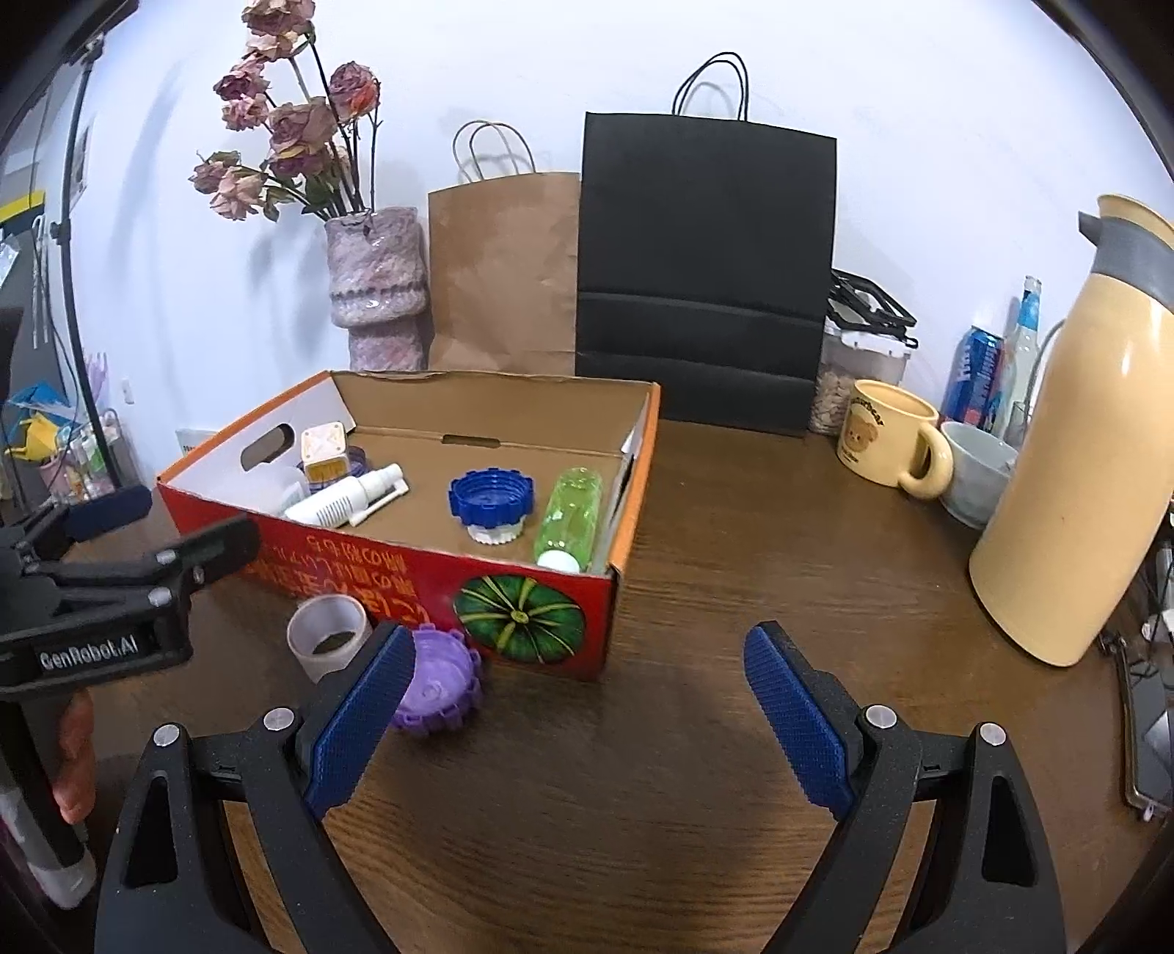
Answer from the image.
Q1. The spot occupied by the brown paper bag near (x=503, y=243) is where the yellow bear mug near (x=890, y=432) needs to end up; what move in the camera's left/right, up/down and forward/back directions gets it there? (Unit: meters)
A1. 0.365 meters left, 0.232 meters up and 0.120 meters forward

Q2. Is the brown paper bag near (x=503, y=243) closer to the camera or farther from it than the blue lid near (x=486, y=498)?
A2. farther

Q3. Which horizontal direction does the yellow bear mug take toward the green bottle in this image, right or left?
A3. left

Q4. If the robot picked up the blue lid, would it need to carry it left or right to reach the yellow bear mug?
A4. right

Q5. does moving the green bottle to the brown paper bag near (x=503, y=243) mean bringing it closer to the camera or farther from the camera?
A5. farther

